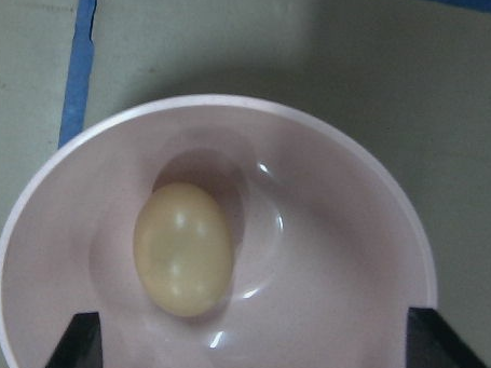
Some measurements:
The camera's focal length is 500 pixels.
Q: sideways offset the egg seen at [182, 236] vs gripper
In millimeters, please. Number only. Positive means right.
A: -24
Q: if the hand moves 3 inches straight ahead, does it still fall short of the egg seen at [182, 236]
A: No.
